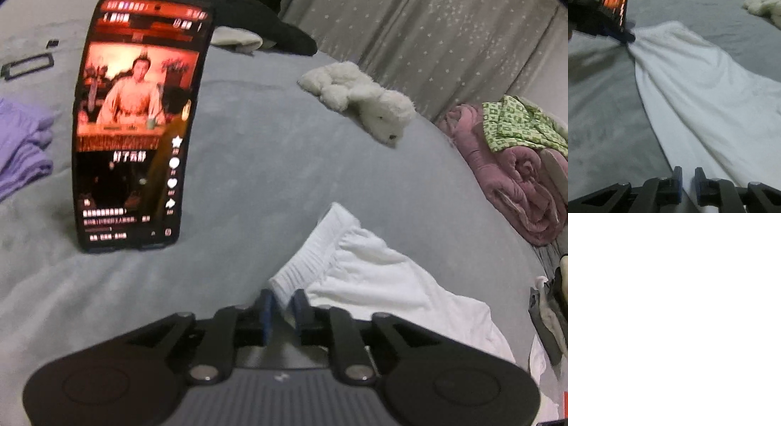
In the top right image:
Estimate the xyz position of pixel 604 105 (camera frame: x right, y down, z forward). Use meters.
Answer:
(-0.095, -0.003, 0.231)

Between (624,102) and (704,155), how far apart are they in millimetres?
128

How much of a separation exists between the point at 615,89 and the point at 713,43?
8.57 inches

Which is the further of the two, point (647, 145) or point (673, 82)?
point (673, 82)

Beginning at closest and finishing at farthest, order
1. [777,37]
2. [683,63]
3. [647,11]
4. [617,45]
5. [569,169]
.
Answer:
[569,169] → [683,63] → [617,45] → [777,37] → [647,11]

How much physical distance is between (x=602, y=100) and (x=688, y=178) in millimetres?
161

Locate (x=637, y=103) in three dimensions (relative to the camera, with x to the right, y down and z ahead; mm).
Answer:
(-48, -4, 233)

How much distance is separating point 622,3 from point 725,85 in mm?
316

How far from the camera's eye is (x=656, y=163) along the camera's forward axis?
0.174 meters

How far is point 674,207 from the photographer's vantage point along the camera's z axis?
0.464 ft

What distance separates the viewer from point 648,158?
0.178 m

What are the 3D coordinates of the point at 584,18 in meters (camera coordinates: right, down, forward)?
(-0.133, -0.133, 0.218)

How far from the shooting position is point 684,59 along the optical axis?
0.956 ft

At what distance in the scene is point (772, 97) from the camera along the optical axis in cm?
22.7

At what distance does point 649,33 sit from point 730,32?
0.651 ft

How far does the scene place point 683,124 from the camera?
205mm

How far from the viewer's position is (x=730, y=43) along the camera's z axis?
36.4 centimetres

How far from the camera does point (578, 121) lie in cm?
21.2

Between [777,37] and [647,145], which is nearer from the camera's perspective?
[647,145]

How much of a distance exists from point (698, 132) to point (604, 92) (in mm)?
149

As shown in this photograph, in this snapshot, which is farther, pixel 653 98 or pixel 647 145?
pixel 653 98

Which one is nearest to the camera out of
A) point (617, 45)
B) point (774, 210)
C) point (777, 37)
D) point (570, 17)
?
point (774, 210)

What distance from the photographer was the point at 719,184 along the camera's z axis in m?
0.087
